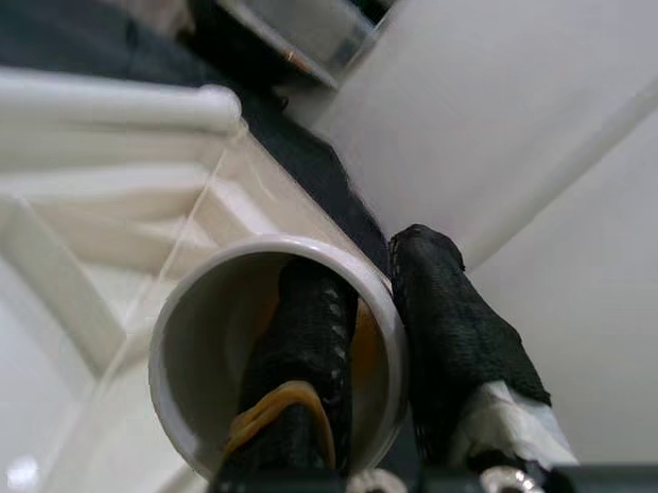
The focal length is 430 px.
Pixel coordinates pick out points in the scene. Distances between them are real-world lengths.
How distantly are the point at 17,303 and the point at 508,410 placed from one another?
0.769 feet

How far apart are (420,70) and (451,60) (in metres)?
0.06

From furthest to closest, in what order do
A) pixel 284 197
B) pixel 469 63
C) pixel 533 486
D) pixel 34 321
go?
pixel 469 63 → pixel 284 197 → pixel 34 321 → pixel 533 486

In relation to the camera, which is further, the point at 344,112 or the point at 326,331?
the point at 344,112

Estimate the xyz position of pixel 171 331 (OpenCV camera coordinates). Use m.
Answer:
(-0.028, 0.015, 0.077)

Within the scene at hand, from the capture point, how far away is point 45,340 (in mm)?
209

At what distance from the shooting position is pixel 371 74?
932 mm

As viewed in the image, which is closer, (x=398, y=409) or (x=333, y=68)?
(x=398, y=409)

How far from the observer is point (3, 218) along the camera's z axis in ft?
0.76

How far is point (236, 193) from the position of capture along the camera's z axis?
452 millimetres

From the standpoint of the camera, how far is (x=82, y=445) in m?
0.19

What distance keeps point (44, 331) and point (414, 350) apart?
8.37 inches

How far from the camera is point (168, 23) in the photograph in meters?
0.99

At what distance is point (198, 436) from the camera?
7.7 centimetres

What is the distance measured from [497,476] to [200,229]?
1.172 feet

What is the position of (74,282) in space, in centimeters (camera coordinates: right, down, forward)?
(-14.5, 2.1, 24.3)

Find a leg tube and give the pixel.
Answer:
[202, 314]

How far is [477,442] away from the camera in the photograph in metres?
0.07
